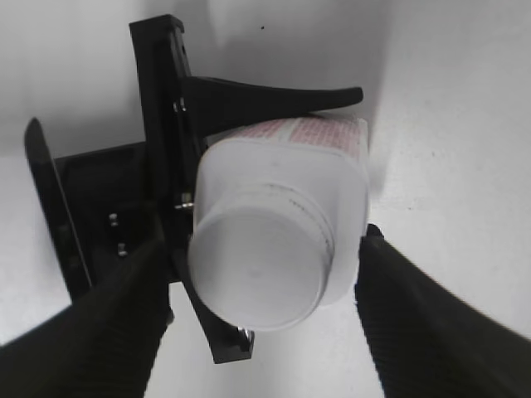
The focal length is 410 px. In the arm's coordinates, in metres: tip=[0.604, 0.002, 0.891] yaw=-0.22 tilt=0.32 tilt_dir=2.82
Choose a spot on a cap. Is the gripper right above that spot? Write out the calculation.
Cap: pixel (261, 265)
Spot straight below the gripper: (263, 268)
Offset right in the image ≈ 0.003 m
Offset up in the image ≈ 0.010 m
Image right, in the arm's axes = (cos(yaw), sin(yaw)) = (cos(-0.22), sin(-0.22)) = (0.976, -0.218)
Image up, in the arm's axes = (-sin(yaw), cos(yaw)) = (0.218, 0.976)
Move = offset right × image right + offset up × image up = 0.003 × (0.976, -0.218) + 0.010 × (0.218, 0.976) = (0.005, 0.009) m
Goal = tip + move = (0.604, 0.002) + (0.005, 0.009) = (0.609, 0.011) m
Distance to move = √(0.005² + 0.009²) = 0.010 m
Lined up (within 0.02 m)? 0.010 < 0.02, so yes
